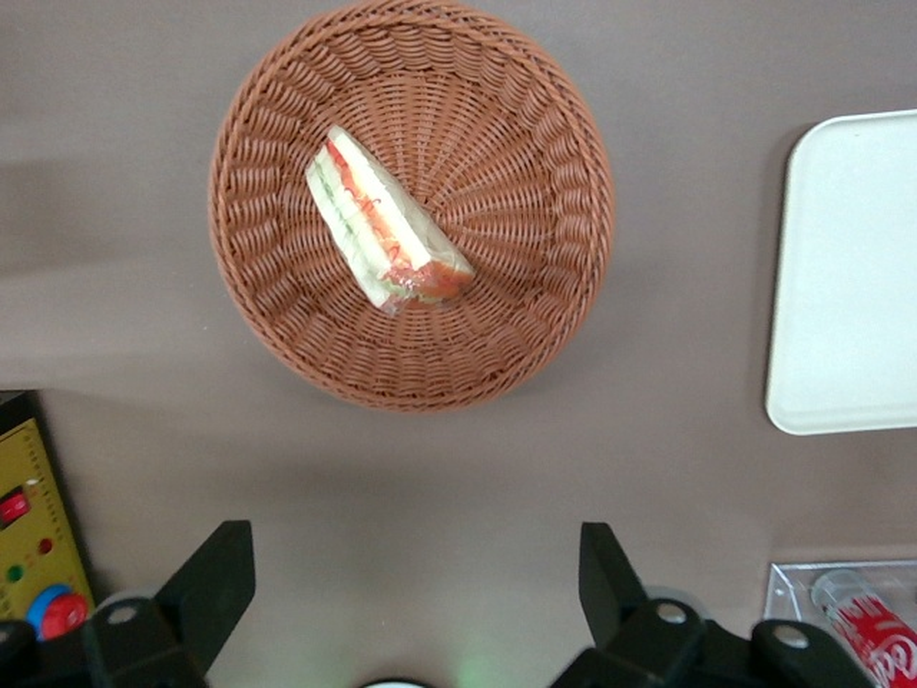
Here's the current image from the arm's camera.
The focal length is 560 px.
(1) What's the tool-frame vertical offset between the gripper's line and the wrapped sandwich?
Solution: up: 4.1 in
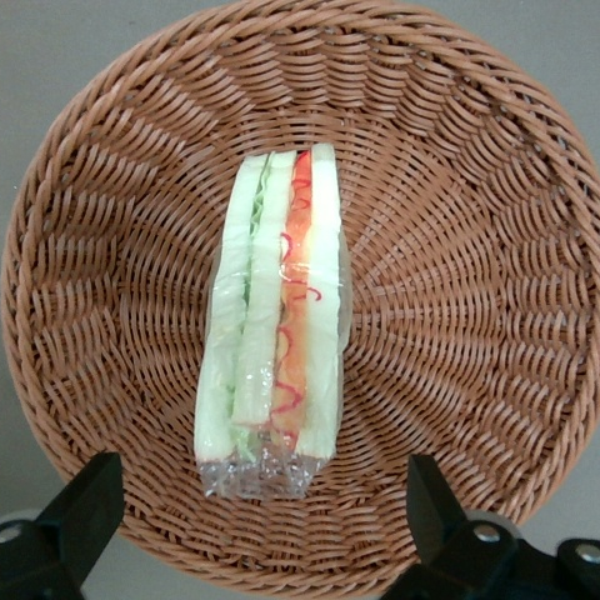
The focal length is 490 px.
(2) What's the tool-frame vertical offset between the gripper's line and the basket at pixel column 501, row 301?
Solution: up: 1.5 in
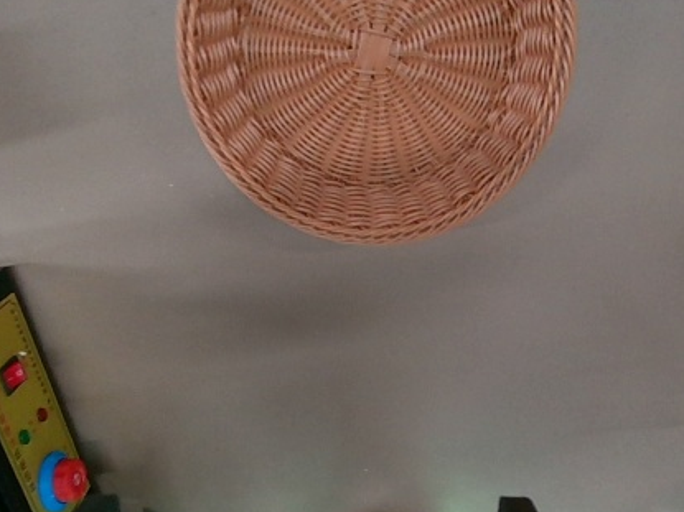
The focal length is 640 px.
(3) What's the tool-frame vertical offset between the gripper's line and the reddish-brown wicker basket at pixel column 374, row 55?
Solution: up: 7.4 in
